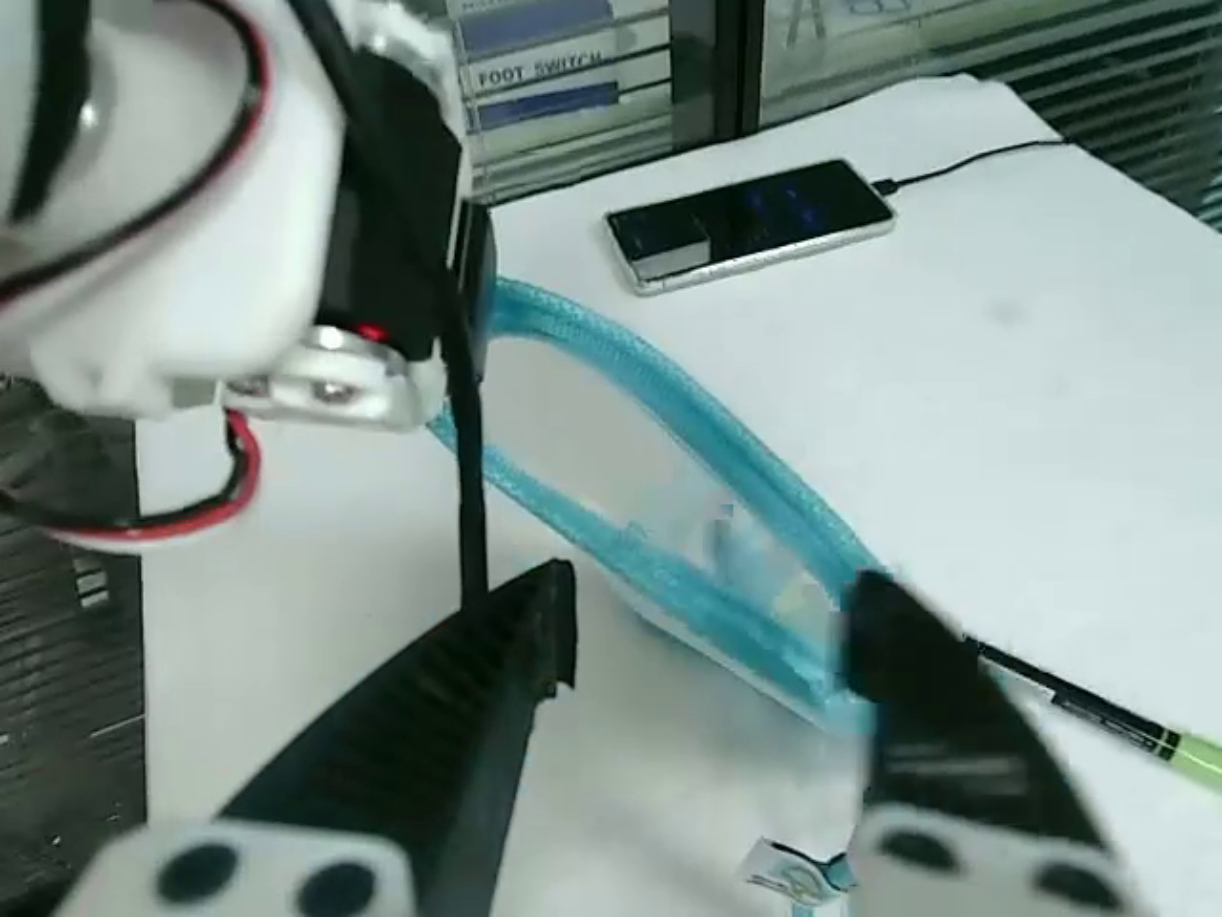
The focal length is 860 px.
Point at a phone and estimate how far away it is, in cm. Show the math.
Position in the image: (745, 214)
Edges: (622, 256), (880, 193)
Span in the image = sqrt((880 - 622)**2 + (256 - 193)**2) = 266 px
True span ~ 17.4 cm
Distance from the camera = focal length * true span / span in the image = 860 * 17.4 / 266 = 56.3 cm
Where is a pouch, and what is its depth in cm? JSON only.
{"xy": [650, 480], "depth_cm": 38.4}
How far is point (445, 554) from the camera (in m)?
0.373
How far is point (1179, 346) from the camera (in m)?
0.450
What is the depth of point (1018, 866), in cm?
7.4
